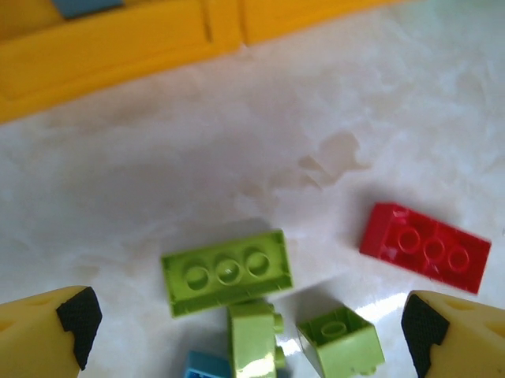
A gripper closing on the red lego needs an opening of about 3.0 cm.
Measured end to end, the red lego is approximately 6.7 cm.
